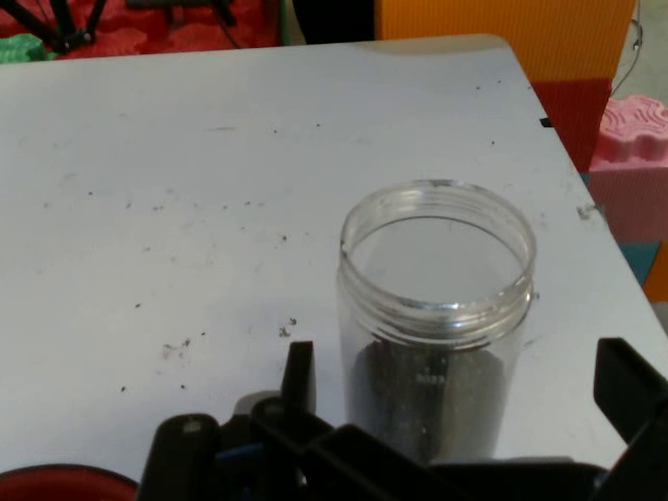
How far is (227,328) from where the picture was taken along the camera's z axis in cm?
41.1

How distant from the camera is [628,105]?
3.152 ft

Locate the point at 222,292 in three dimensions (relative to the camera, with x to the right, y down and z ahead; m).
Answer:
(-0.076, 0.029, 0.434)

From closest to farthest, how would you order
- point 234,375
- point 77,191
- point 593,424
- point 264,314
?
1. point 593,424
2. point 234,375
3. point 264,314
4. point 77,191

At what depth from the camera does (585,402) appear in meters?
0.356

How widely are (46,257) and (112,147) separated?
14.4 cm

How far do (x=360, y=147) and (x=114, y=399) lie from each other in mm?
294

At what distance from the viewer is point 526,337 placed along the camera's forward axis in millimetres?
392

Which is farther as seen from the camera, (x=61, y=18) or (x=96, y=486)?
(x=61, y=18)

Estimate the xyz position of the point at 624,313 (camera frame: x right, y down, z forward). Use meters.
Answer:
(0.183, 0.039, 0.400)

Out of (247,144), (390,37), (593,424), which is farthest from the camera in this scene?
(390,37)

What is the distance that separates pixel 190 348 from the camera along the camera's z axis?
40.1 centimetres

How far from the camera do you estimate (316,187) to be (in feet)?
1.692

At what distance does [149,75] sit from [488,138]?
0.361 metres

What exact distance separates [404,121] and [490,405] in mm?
397

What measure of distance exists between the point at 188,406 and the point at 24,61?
666 millimetres

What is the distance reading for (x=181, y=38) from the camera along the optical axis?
85.3 cm

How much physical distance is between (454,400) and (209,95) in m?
0.500

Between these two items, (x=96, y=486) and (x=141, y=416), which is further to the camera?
(x=141, y=416)

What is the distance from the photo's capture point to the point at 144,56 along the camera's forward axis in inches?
27.66

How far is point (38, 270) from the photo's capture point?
46.1 cm

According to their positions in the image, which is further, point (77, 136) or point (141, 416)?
point (77, 136)

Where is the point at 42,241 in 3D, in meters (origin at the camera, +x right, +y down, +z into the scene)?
(-0.221, -0.007, 0.484)
